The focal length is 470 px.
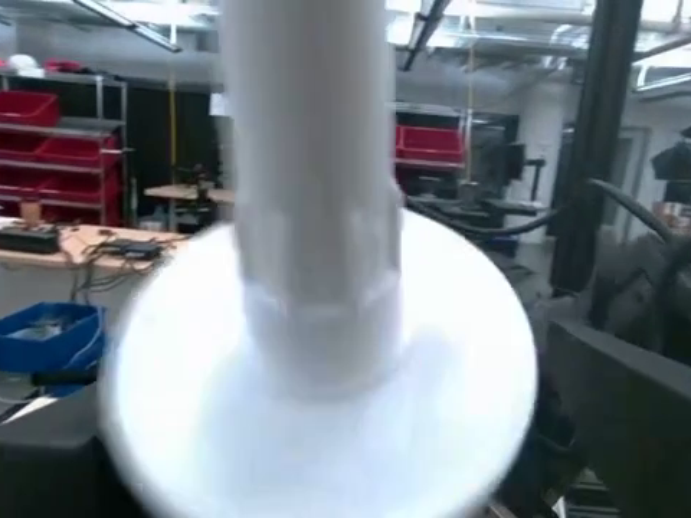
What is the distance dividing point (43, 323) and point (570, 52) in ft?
16.88

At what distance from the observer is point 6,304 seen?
298.6 centimetres

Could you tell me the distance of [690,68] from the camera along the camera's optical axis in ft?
15.19

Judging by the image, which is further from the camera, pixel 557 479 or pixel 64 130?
pixel 64 130

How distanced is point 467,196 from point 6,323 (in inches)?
155.56

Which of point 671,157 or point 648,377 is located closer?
point 648,377

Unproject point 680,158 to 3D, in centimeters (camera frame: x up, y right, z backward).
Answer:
(96.6, 323.4, -440.9)

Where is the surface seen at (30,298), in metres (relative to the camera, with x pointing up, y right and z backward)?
(-0.264, -2.088, -3.102)

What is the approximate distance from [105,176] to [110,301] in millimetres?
1925

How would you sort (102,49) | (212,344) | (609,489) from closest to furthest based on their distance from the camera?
(212,344) → (609,489) → (102,49)

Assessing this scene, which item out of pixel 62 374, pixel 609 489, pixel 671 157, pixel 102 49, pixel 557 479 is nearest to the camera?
pixel 609 489

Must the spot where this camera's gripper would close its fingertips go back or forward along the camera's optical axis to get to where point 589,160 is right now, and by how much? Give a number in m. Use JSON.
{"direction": "forward", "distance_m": 0.396}

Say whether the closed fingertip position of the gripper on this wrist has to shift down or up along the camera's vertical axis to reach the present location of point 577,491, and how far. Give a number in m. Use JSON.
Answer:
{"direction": "down", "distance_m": 0.306}

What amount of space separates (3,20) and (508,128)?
523.3 centimetres

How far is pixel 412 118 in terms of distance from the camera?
4920mm

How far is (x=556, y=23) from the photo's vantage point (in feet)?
15.27

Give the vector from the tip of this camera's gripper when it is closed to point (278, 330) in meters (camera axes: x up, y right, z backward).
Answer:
(0.011, -0.021, 0.050)

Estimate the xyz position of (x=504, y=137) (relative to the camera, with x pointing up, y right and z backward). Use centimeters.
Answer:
(125.4, 164.2, -477.9)

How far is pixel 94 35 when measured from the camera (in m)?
4.87

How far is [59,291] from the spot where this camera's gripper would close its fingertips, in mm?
3773

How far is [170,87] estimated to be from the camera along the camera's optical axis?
16.437 feet

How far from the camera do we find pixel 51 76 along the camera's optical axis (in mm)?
4764

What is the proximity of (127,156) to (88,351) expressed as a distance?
3138 mm

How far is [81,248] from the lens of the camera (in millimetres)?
2062

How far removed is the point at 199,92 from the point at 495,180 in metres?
3.30

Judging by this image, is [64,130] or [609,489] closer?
[609,489]

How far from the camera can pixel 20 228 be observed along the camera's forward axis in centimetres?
215.6
